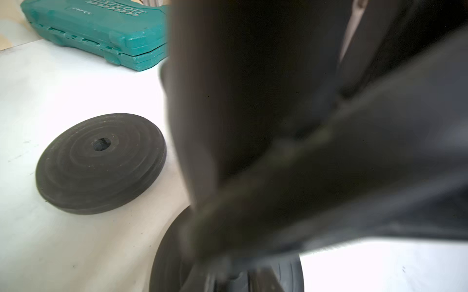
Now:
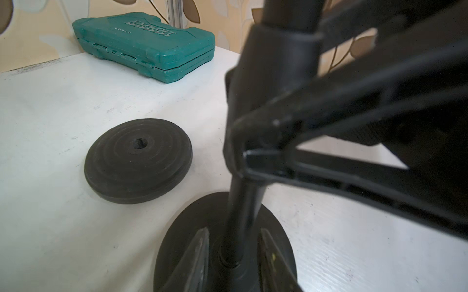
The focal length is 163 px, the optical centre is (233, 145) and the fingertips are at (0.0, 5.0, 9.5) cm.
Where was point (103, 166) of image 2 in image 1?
[57, 174]
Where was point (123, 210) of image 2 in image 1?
[85, 222]
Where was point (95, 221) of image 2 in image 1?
[51, 238]
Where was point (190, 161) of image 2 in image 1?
[164, 159]
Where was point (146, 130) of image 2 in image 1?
[109, 127]
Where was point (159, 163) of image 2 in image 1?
[124, 165]
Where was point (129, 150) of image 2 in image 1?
[88, 153]
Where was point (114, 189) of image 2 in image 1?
[71, 200]
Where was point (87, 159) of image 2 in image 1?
[38, 167]
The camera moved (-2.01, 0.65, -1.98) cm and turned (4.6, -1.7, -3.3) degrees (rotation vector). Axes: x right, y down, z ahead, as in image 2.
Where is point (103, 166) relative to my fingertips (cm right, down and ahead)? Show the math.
Same point in image 1: (57, 174)
Lens distortion: small
Without the rotation = (57, 174) rotated by (-4.6, 1.7, 3.3) degrees = (63, 177)
Disparity in x = 63 − 103 = -40 px
Pixels from centre = 63 − 233 = -170 px
Depth = (focal length × move right − pixels from centre × move ahead) / disparity = (163 × (-2.01) − (-170) × (-1.98)) / (-40) = (-327.63 − 336.6) / (-40) = -664.23 / (-40) = 16.6 cm
Right of the camera ≈ -13.2 cm
Down from the camera ≈ 1.9 cm
Offset = (right, down, depth) − fingertips = (-13.2, 1.9, 16.6) − (0.0, 5.0, 9.5) = (-13.2, -3.1, 7.1) cm
Between the fingers? no
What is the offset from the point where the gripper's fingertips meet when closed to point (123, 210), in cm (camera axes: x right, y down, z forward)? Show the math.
Same point in image 1: (85, 222)
Lens distortion: small
Without the rotation = (85, 222) rotated by (-4.6, 1.7, 3.3) degrees = (83, 227)
Disparity in x = 83 − 123 = -40 px
Pixels from centre = 83 − 233 = -150 px
Depth = (focal length × move right − pixels from centre × move ahead) / disparity = (163 × (-2.01) − (-150) × (-1.98)) / (-40) = (-327.63 − 297) / (-40) = -624.63 / (-40) = 15.6 cm
Right of the camera ≈ -10.5 cm
Down from the camera ≈ 5.8 cm
Offset = (right, down, depth) − fingertips = (-10.5, 5.8, 15.6) − (0.0, 5.0, 9.5) = (-10.5, 0.8, 6.1) cm
Between the fingers? no
